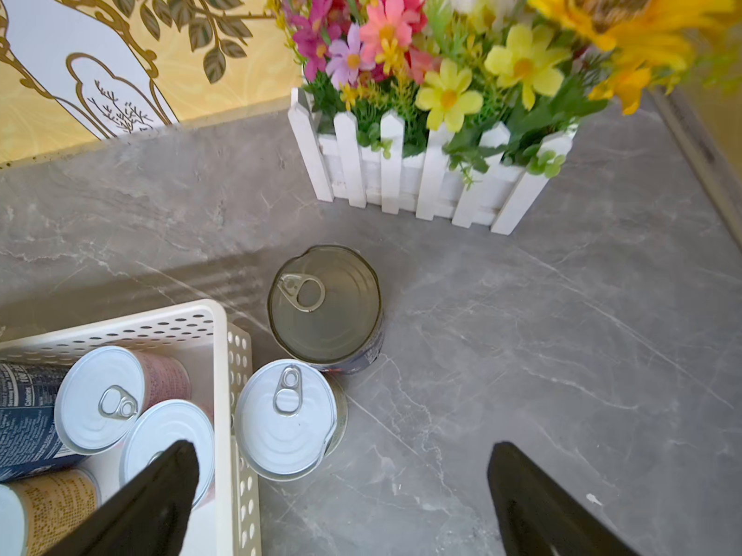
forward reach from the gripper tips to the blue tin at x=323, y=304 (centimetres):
10.8
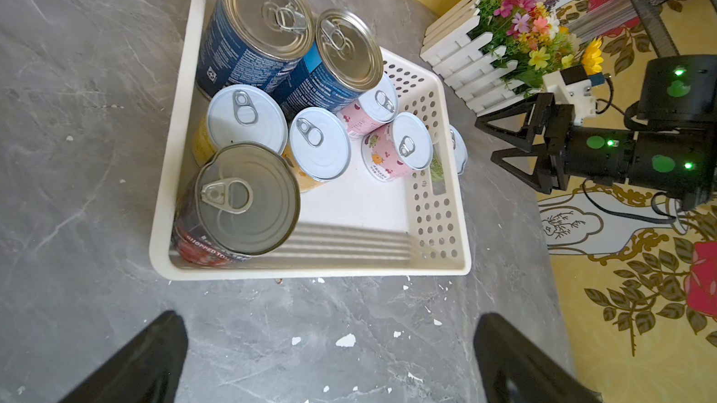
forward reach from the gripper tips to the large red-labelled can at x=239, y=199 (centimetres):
10.8
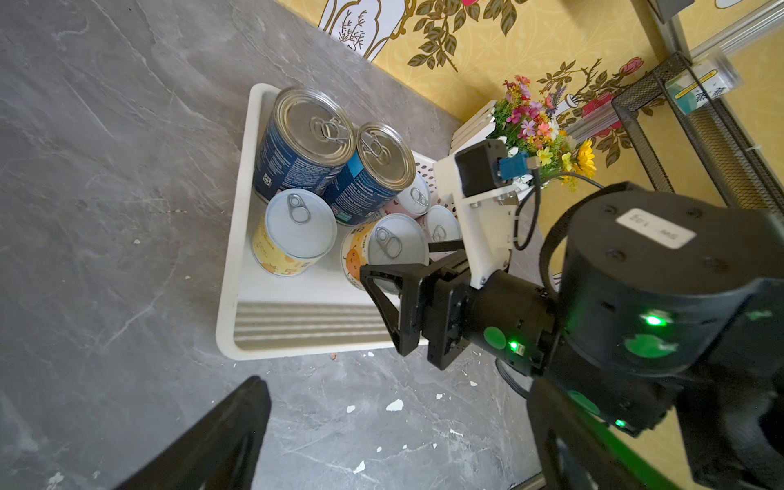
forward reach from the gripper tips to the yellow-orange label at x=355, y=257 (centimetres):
17.2
